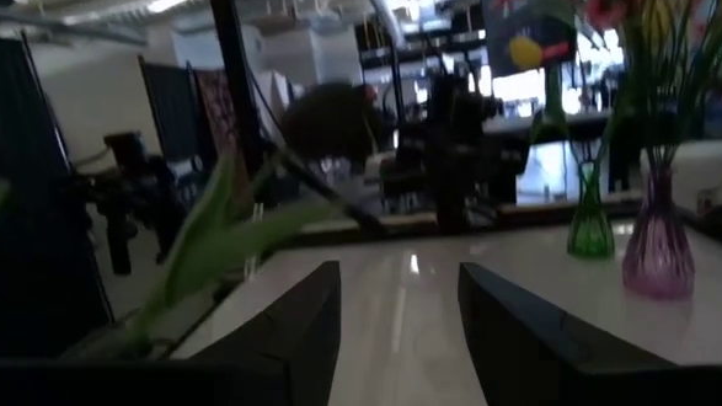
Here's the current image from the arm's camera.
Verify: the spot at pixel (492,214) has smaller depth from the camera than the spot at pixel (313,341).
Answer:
nope
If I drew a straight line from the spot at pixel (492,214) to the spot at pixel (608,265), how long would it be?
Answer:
9.4 inches
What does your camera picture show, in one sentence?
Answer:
It shows my open gripper above a glossy light table with glass vases and flowers, in a dim room full of equipment.
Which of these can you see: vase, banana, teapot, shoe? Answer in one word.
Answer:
Vase
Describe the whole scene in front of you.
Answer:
My dark gripper fingers are open over a pale, shiny tabletop in a dim indoor room. On the right stand a green glass vase and a pink or purple one with flowers, while blurry green leaves are close by on the left. Behind the table are dark robot-like arms, shelves and equipment, with bright light coming through in the back.
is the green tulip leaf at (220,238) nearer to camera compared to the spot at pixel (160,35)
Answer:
yep
